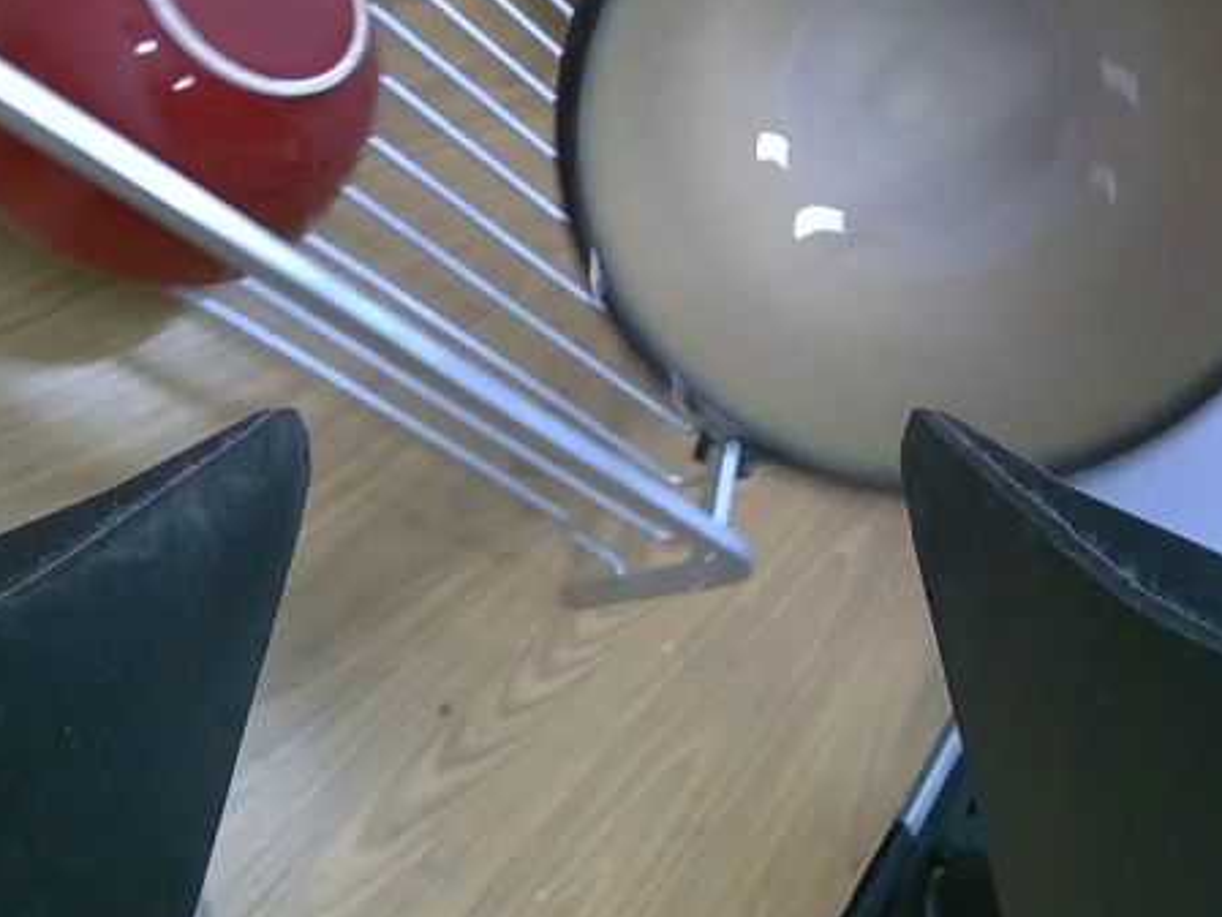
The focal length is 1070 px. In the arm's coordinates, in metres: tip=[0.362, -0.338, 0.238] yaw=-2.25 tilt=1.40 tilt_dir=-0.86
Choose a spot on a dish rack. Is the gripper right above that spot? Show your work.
Dish rack: pixel (581, 442)
Going straight down, the gripper lands at: (61, 619)
Gap right in the image ~ 0.099 m
Gap up in the image ~ 0.051 m
Image right, in the arm's axes = (cos(yaw), sin(yaw)) = (cos(-2.25), sin(-2.25)) = (-0.628, -0.778)
Image up, in the arm's axes = (-sin(yaw), cos(yaw)) = (0.778, -0.628)
Move = gap right * image right + gap up * image up = 0.099 * (-0.628, -0.778) + 0.051 * (0.778, -0.628) = (-0.022, -0.109) m
Target = tip + move = (0.362, -0.338) + (-0.022, -0.109) = (0.340, -0.447) m
Distance to move = sqrt((-0.022)**2 + (-0.109)**2) = 0.111 m
Lined up (within 0.02 m)? 0.111 >= 0.02, so no
